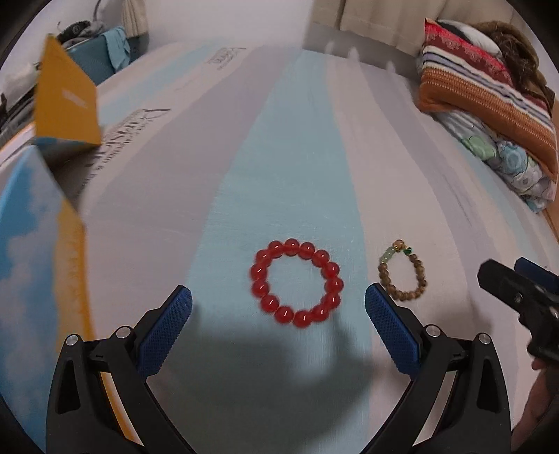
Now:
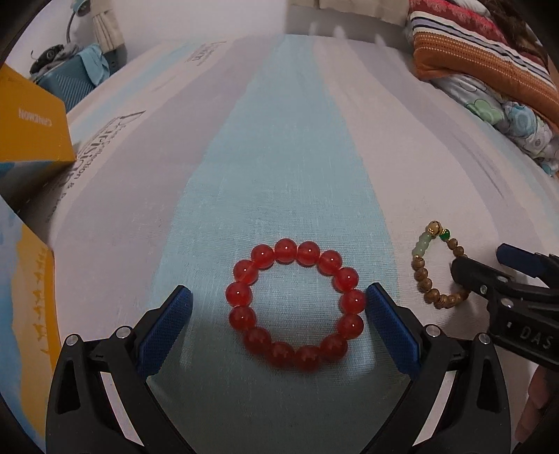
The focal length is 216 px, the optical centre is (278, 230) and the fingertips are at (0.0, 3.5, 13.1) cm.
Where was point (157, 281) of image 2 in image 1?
[193, 263]
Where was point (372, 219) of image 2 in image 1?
[354, 230]
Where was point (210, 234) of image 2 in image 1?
[236, 230]
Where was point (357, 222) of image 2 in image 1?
[343, 231]
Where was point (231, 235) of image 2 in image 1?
[253, 232]
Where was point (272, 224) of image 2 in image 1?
[283, 227]
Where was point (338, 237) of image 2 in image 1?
[329, 241]
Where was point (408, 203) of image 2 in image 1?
[382, 223]
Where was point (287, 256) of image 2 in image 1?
[292, 250]
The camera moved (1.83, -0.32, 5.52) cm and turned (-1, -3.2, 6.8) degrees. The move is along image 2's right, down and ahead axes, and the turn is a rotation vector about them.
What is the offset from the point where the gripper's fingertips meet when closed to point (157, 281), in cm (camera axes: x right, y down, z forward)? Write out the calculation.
Same point in image 1: (193, 263)
Lens distortion: too large to triangulate
Estimated depth ~ 11.5 cm
Right of the camera ~ -7.4 cm
Down from the camera ~ 3.2 cm
Offset = (right, down, depth) - fingertips = (-7.4, 3.2, 11.5) - (0.0, 3.5, 13.1) = (-7.4, -0.3, -1.6) cm
Between the fingers? no
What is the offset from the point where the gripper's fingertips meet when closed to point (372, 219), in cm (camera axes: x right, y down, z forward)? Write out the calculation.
Same point in image 1: (354, 230)
Lens distortion: small
Corrected for the turn = (354, 230) rotated by (1, 3.2, -6.8) degrees = (367, 216)
Disparity in x = 367 - 372 = -5 px, too small to triangulate
Estimated depth ~ 13.9 cm
Right of the camera ~ 6.5 cm
Down from the camera ~ -0.7 cm
Offset = (right, down, depth) - fingertips = (6.5, -0.7, 13.9) - (0.0, 3.5, 13.1) = (6.5, -4.2, 0.8) cm
Between the fingers? no
